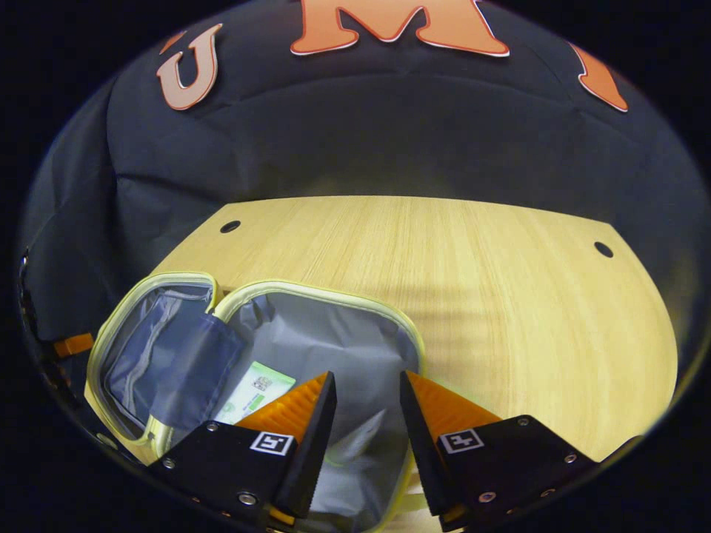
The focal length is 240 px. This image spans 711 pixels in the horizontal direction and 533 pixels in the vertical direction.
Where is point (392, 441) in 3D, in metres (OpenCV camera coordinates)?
(0.033, 0.179, 0.157)

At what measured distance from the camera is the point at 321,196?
1.714ft

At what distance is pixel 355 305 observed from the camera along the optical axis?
0.717 feet

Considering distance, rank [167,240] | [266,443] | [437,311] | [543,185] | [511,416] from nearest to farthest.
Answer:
[266,443], [511,416], [437,311], [543,185], [167,240]

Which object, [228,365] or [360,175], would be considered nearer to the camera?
[228,365]

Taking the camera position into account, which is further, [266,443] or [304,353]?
[304,353]

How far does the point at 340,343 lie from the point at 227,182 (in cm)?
54.4

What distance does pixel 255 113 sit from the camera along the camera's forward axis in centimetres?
34.7

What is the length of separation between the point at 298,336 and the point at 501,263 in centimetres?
31.0

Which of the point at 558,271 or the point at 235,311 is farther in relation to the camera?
the point at 558,271

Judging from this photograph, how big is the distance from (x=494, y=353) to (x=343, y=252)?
0.899 feet

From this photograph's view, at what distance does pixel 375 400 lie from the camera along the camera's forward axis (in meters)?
0.196

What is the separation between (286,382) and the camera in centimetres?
21.5

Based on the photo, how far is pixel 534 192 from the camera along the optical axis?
1.166 ft

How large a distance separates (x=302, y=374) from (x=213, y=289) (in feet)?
0.500

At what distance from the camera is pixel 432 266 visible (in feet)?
1.089

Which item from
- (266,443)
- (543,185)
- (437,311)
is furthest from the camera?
(543,185)

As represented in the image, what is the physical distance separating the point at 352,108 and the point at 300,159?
16.9 cm

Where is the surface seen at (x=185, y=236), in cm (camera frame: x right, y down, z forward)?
(-56.1, -11.6, 63.0)

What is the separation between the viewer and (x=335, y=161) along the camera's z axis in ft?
1.417

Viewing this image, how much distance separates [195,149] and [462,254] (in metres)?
0.663

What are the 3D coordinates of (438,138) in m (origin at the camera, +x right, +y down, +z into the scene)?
(0.142, -0.253, 0.338)

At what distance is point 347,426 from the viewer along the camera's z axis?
0.177 metres
